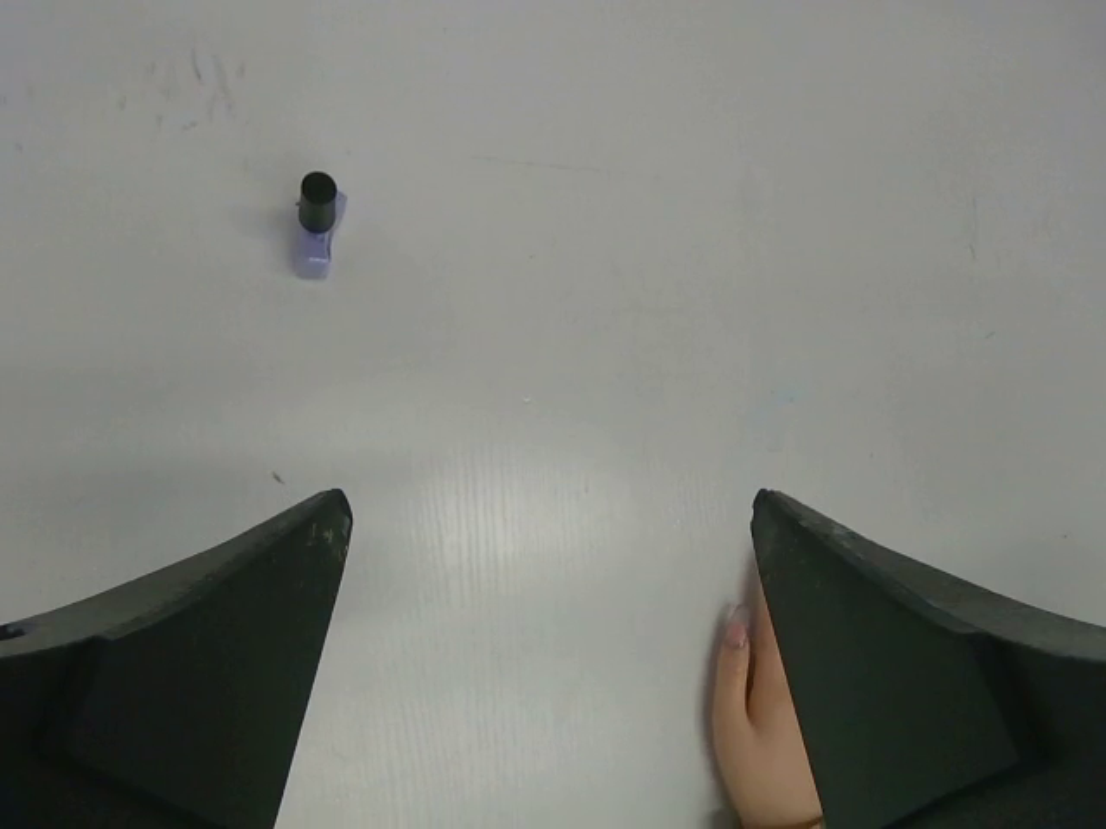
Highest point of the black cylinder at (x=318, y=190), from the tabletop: 6 cm
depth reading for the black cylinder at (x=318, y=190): 30 cm
